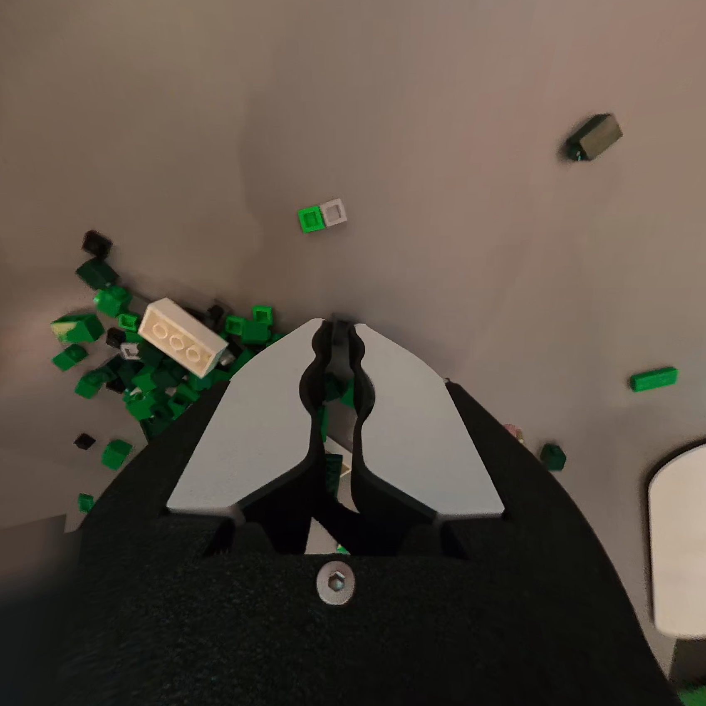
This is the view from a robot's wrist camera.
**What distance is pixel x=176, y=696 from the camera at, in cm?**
3.9 centimetres

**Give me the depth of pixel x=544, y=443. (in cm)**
18.1 centimetres

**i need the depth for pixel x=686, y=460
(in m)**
0.178 metres

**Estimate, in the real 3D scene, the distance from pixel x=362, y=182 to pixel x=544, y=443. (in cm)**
15.8 centimetres

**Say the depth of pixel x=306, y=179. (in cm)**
11.7 centimetres

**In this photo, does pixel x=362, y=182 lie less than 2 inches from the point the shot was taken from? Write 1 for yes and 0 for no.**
0

